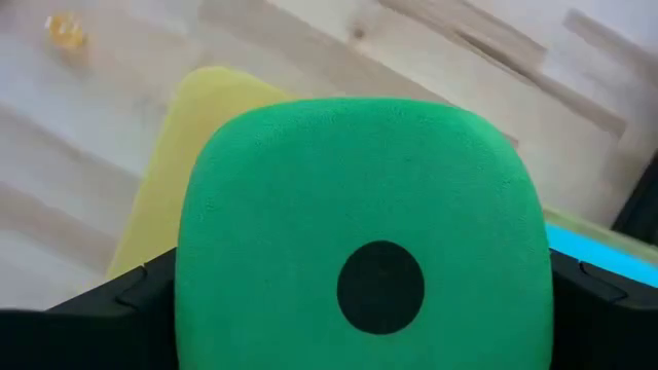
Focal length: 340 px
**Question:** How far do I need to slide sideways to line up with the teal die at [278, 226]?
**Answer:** Just about 20 mm to the left.

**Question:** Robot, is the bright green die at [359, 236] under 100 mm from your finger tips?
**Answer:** yes

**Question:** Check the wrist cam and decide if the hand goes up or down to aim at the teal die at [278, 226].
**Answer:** Shift up.

